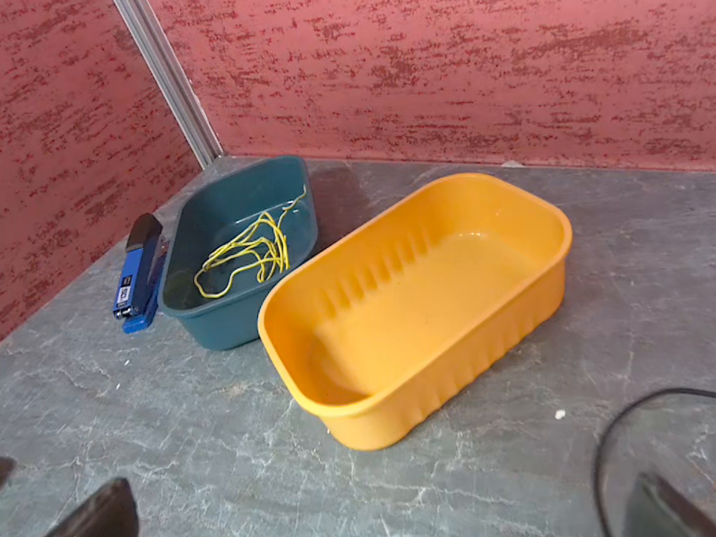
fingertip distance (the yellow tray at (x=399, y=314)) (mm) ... 363
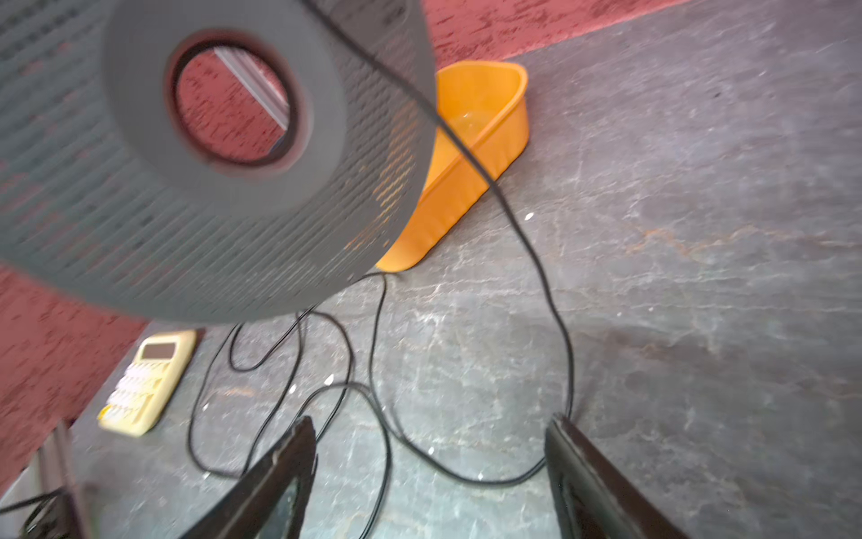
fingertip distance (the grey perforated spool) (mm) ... 131
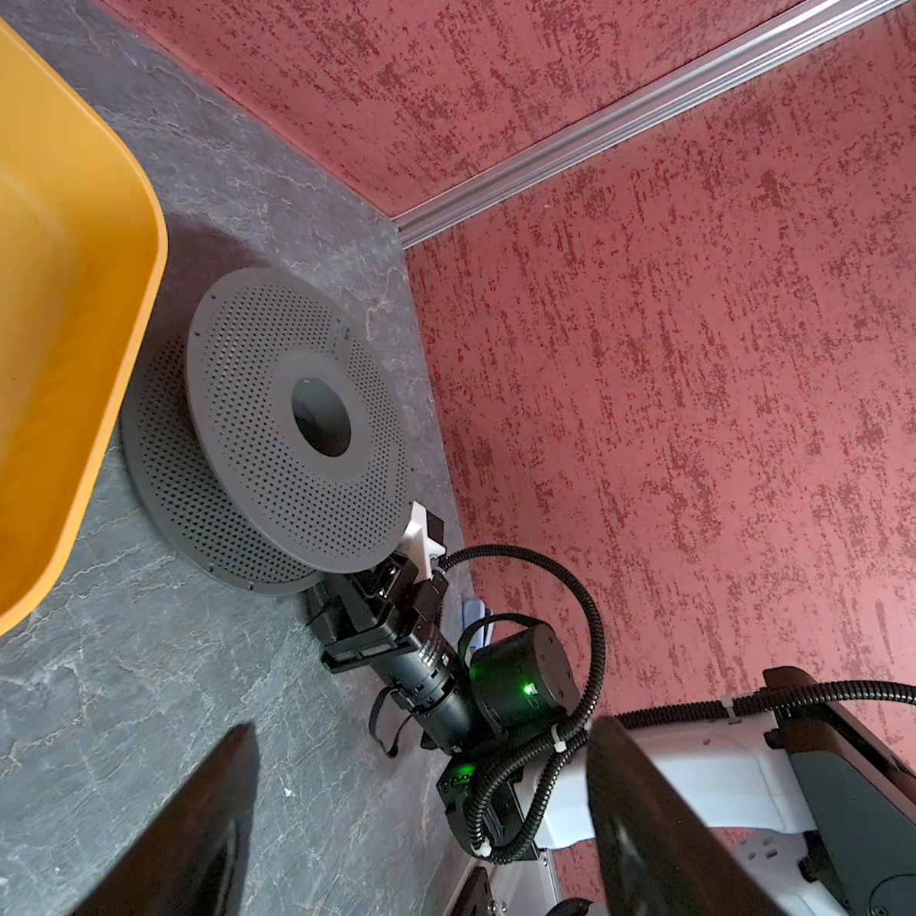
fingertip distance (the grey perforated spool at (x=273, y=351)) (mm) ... 284
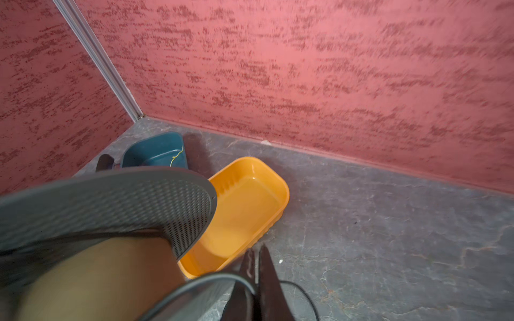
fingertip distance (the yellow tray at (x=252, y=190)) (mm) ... 361
